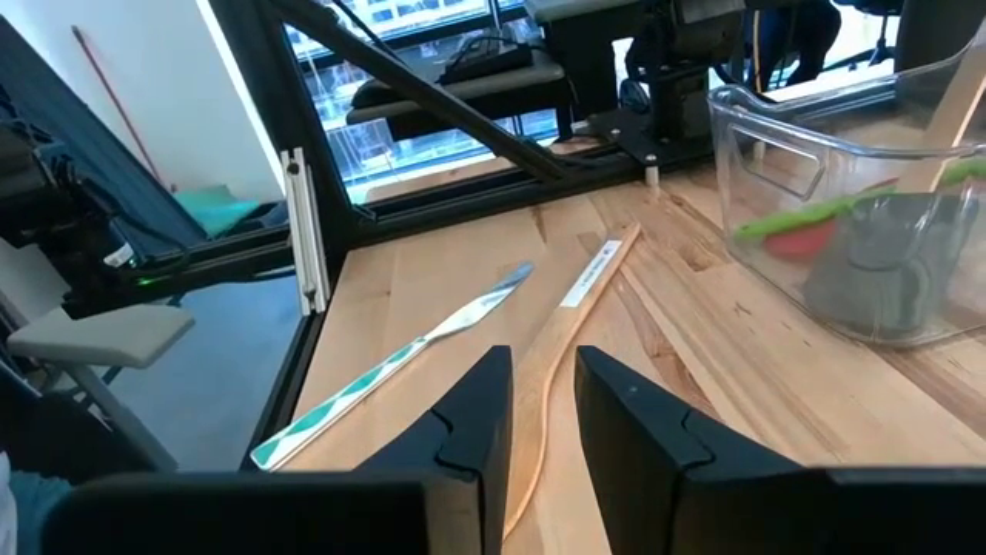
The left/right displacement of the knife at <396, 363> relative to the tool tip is 8 centimetres left.
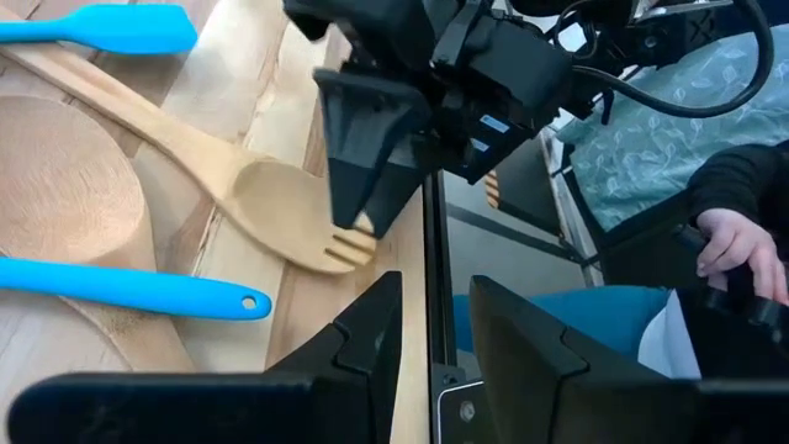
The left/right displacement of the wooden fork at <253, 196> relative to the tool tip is 9 centimetres left.
